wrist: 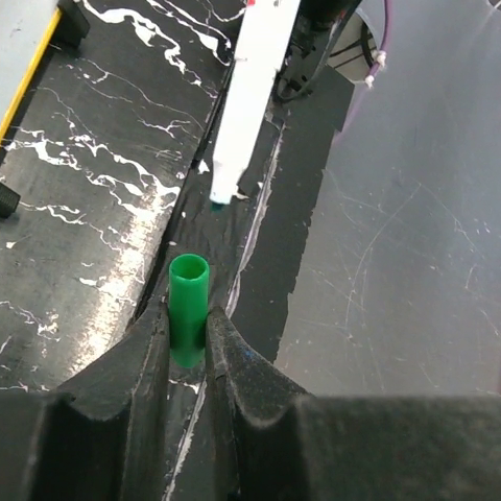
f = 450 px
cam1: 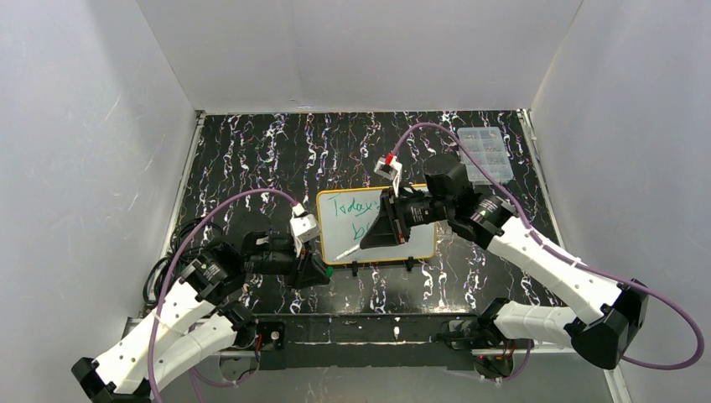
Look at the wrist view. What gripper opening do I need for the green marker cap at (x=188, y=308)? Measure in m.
Roughly 0.011 metres.
